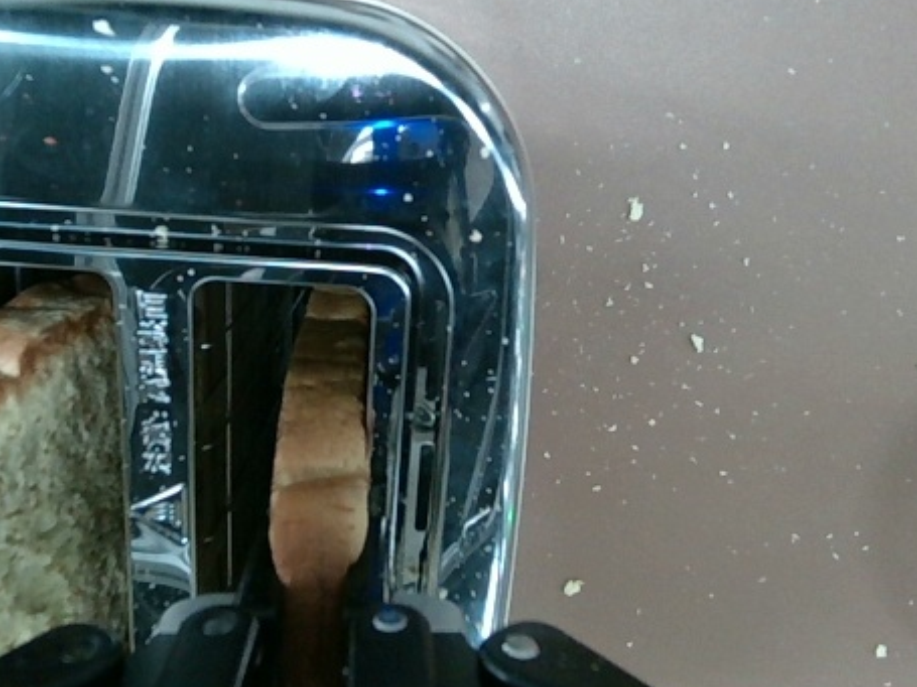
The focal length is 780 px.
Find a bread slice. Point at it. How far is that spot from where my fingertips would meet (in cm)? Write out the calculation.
Where the fingertips would meet: pixel (322, 561), depth ~ 16.4 cm
Bread slice: pixel (317, 460), depth ~ 14.3 cm
Forward = object depth - fingertip depth = 14.3 - 16.4 = -2.1 cm
Right of the fingertips ~ 0.0 cm
Down from the fingertips ~ -2.7 cm
Straight-line distance = sqrt(forward**2 + right**2 + down**2) = sqrt((-2.1)**2 + 0.0**2 + (-2.7)**2) = 3.4 cm
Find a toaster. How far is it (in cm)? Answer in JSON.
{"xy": [154, 299], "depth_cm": 15.3}
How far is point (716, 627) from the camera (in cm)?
37.4
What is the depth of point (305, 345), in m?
0.171
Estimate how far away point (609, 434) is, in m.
0.351
